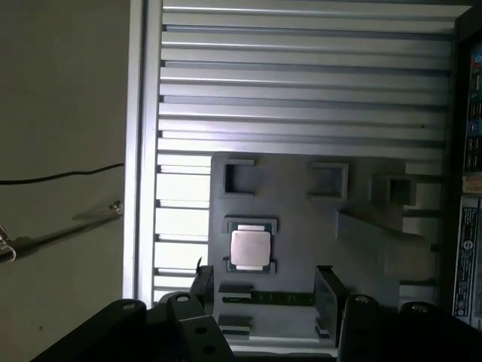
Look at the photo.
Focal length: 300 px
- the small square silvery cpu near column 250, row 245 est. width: 4 centimetres.
